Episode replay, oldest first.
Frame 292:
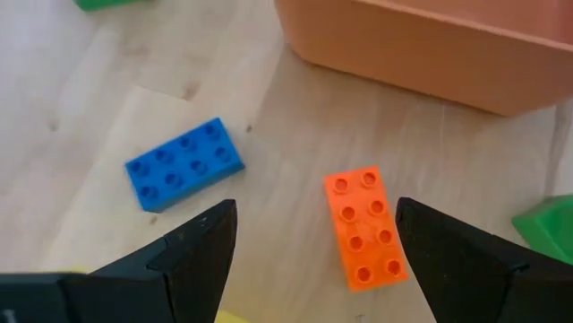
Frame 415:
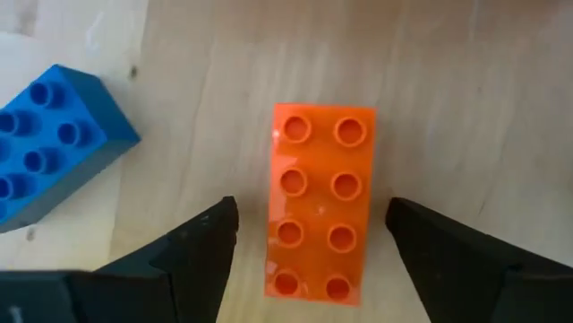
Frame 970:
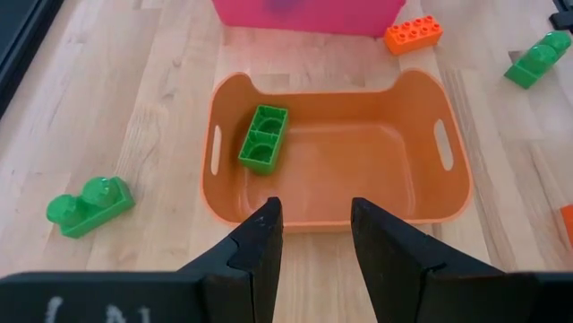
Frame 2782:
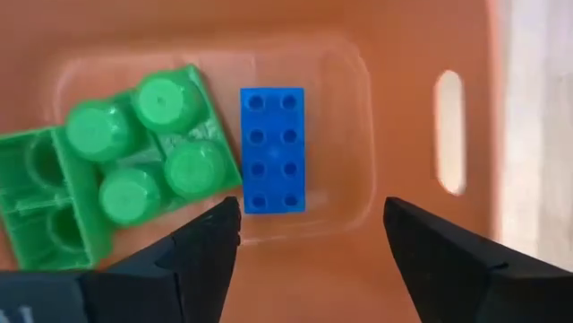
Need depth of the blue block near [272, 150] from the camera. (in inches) 5.1 in
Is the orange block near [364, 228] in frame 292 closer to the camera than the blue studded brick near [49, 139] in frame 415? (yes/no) no
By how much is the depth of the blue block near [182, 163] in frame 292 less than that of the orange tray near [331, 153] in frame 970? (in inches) 5.5 in
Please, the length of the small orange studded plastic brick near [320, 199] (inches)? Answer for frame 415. 2.2 in
